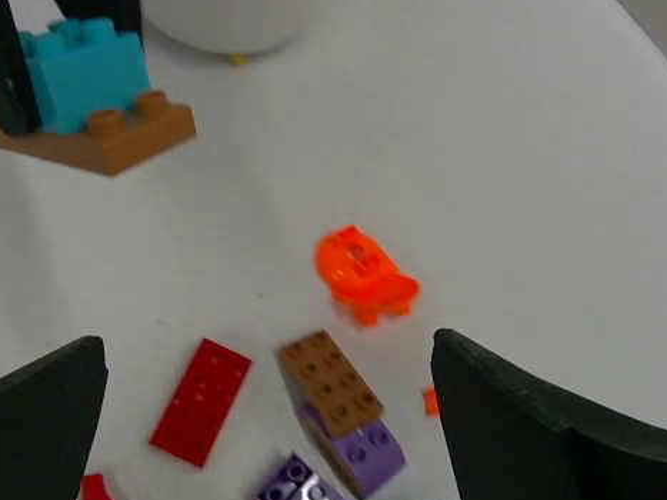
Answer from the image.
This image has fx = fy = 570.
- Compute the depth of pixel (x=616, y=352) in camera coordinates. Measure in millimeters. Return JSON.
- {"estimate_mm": 402}
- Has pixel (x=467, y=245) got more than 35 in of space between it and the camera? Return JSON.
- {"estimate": false}
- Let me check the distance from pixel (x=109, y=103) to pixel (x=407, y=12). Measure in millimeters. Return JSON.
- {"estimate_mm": 407}
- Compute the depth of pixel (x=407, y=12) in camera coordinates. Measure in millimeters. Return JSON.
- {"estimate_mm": 504}
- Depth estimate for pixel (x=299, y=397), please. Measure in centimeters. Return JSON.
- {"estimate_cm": 33}
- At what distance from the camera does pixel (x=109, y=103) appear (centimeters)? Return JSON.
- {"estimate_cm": 16}
